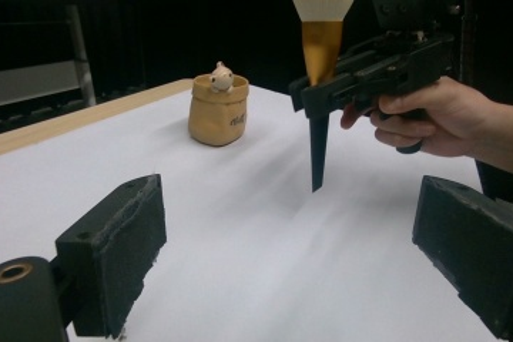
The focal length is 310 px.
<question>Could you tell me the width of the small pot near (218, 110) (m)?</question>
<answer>approximately 0.070 metres</answer>
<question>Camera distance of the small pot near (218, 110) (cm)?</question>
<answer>approximately 39.0 centimetres</answer>
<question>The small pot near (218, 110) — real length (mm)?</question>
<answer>approximately 103 millimetres</answer>
